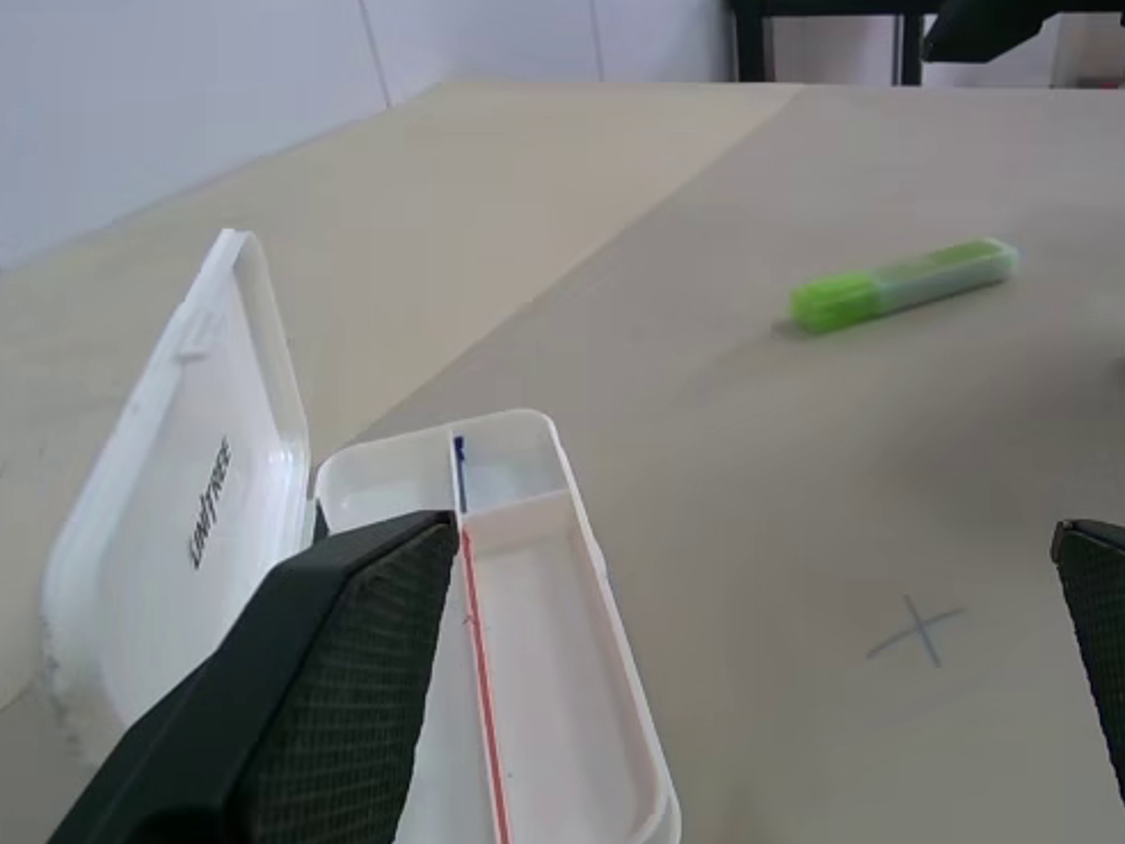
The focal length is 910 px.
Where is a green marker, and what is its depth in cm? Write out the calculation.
Position in the image: (831, 303)
Endpoints: (792, 314), (1016, 250)
Apparent span = √((1016 - 792)² + (314 - 250)²) = 233 px
True span ≈ 11.3 cm
Depth = focal length × true span / apparent span = 910 × 11.3 / 233 = 44.1 cm
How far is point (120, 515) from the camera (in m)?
0.164
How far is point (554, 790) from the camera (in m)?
0.214
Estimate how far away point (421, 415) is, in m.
0.383
